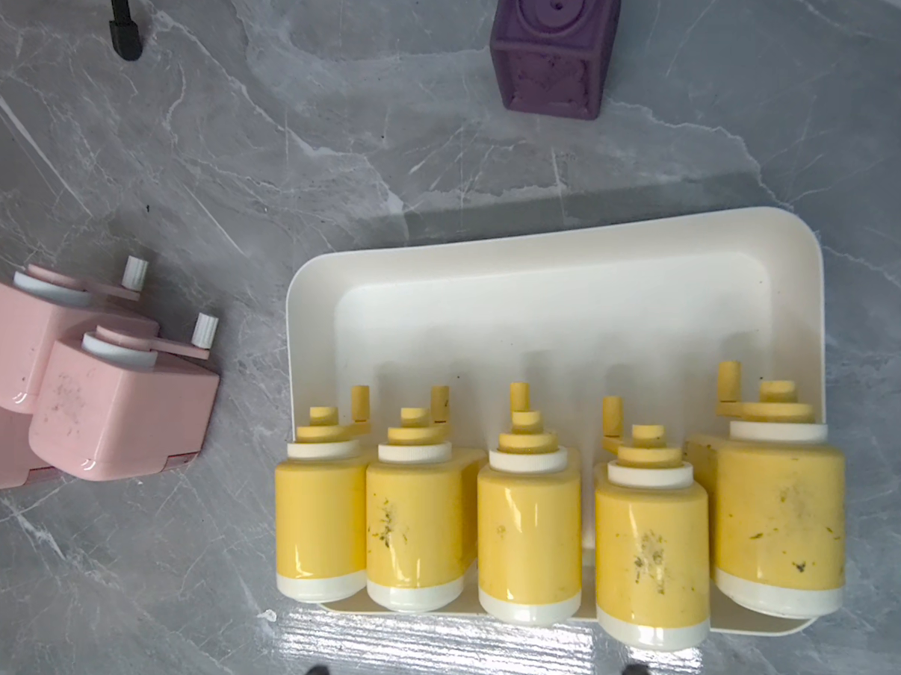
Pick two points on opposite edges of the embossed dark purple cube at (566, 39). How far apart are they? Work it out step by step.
Physical size ≈ 5.8 cm
Edges: (493, 29), (612, 46)
Size in pixels = sqrt((612 - 493)^2 + (46 - 29)^2) = 120 px
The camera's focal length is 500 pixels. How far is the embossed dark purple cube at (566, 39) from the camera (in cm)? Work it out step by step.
Distance = focal length * physical size / size in pixels = 500 * 5.8 / 120 = 24.2 cm
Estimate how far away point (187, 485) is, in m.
0.347
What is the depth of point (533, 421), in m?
0.224
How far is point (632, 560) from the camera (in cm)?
20.2
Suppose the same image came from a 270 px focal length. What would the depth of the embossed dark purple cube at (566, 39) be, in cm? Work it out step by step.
Distance = focal length * physical size / size in pixels = 270 * 5.8 / 120 = 13.1 cm
